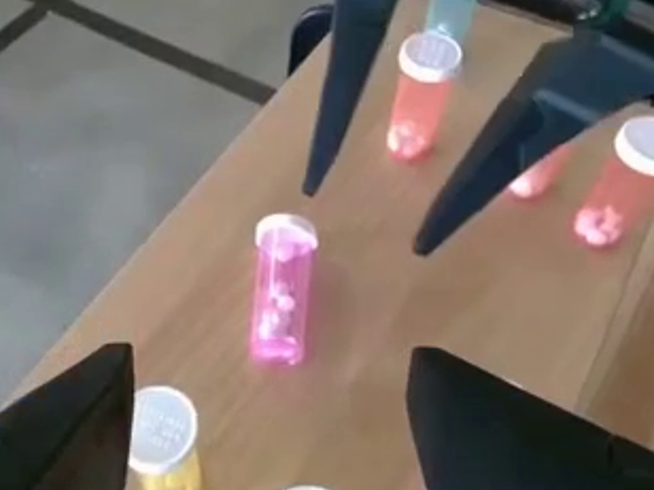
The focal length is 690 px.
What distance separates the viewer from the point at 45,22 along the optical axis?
1911mm

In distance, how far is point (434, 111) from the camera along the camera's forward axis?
1.111 ft

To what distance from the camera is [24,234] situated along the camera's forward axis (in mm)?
1473

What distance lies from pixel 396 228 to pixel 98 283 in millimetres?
1202

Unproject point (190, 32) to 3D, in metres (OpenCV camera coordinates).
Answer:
(-0.391, -0.603, 1.929)

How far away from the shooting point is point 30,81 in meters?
1.764

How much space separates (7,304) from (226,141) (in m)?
0.651

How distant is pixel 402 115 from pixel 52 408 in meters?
0.288

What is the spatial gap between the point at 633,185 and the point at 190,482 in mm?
216

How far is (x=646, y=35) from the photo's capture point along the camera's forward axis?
0.670 feet

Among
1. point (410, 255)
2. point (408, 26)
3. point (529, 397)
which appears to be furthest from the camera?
point (408, 26)

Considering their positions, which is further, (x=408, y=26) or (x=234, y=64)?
(x=234, y=64)

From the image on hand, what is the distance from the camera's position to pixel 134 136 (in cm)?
167.1

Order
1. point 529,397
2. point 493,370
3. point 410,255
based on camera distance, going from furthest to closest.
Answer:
point 410,255 → point 493,370 → point 529,397

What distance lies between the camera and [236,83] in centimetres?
181.6

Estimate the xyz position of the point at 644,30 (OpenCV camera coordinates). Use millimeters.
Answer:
(86, -59, 204)

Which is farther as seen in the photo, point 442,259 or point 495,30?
point 495,30

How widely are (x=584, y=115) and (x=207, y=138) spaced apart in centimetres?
153.7

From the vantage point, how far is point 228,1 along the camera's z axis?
202.8 centimetres

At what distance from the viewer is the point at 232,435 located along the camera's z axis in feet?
0.877

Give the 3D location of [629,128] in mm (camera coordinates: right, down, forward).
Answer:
(120, -47, 299)

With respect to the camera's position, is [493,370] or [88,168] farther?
[88,168]

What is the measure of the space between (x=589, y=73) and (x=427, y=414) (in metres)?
0.142
